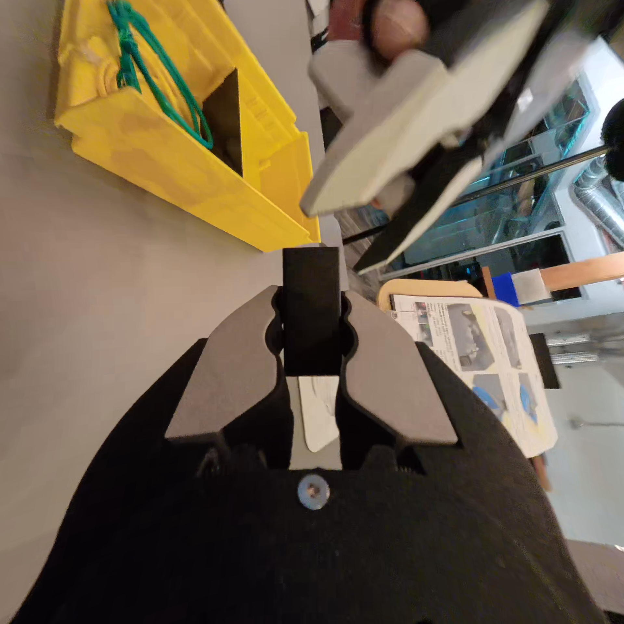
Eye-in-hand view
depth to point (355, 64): 9.5 centimetres
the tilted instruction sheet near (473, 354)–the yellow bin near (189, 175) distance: 51.0 centimetres
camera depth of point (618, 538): 313.1 centimetres
